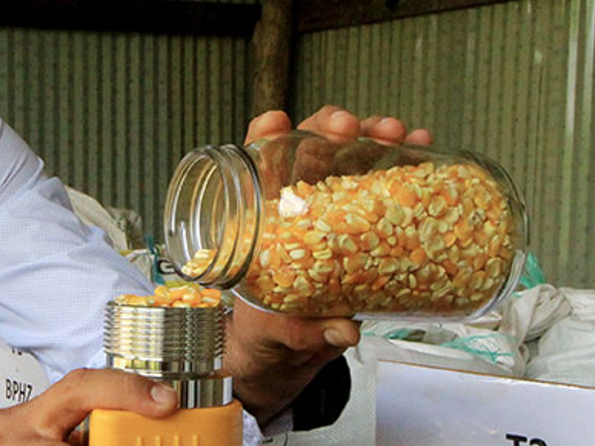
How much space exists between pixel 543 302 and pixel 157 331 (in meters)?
1.58

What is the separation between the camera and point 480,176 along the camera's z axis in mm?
1221

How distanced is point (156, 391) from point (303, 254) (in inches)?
10.7

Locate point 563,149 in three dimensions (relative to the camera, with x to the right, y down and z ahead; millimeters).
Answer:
(877, -240, 4262)

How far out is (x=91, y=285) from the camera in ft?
5.09

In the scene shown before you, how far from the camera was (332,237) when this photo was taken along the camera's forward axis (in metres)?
1.06

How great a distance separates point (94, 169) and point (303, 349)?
13.1 ft

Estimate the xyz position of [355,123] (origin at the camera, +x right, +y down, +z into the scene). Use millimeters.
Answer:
(56, -98, 1241)

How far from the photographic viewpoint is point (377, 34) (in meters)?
4.98

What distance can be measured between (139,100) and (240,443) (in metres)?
4.42

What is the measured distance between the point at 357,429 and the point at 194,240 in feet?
2.80

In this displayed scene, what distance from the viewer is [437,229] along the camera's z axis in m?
1.12

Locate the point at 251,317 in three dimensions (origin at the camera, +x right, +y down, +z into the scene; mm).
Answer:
(-48, 96, 1239)

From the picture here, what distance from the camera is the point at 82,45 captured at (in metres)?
5.06

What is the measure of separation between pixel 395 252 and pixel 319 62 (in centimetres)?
424

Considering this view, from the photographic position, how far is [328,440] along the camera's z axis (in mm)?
1918

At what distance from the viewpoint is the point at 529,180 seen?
440cm

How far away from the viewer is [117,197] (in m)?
5.19

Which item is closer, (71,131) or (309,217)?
(309,217)
